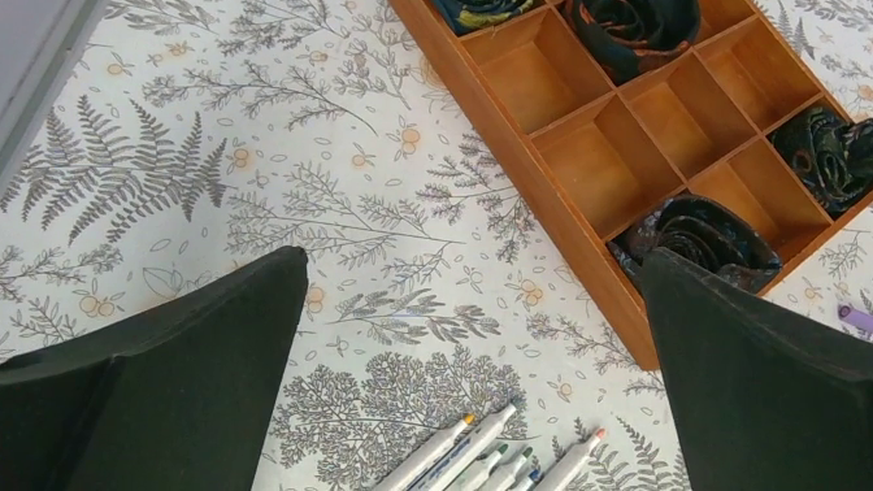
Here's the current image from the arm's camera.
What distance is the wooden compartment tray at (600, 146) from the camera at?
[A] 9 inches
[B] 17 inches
[B] 17 inches
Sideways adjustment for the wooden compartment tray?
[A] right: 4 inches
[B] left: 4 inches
[A] right: 4 inches
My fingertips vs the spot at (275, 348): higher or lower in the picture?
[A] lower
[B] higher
[B] higher
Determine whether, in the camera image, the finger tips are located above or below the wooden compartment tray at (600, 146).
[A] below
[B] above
[A] below
